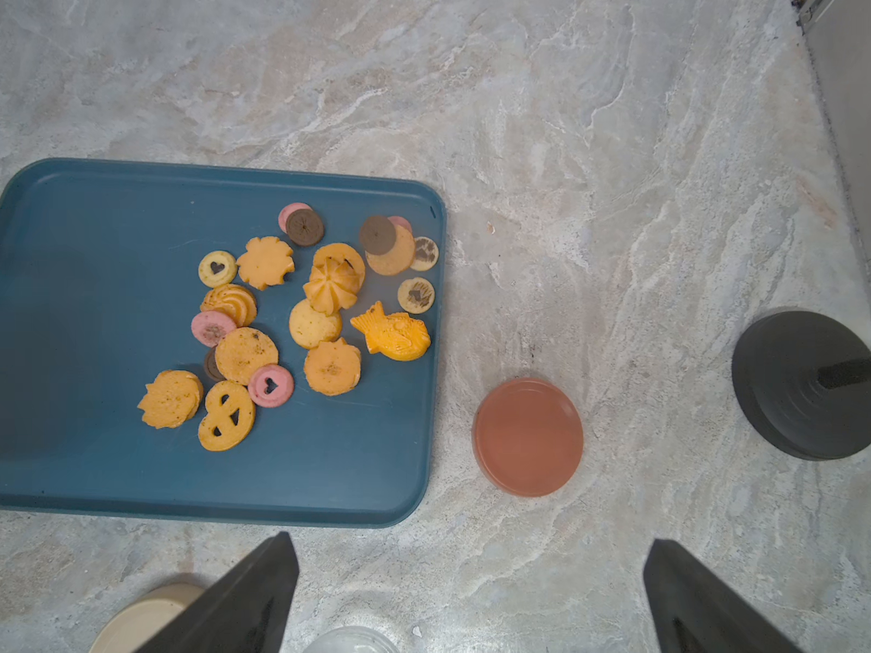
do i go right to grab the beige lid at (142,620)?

No

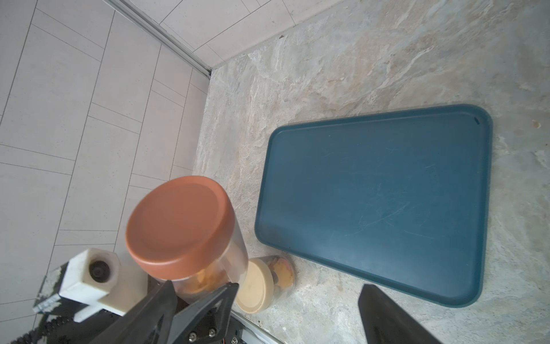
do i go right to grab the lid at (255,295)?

No

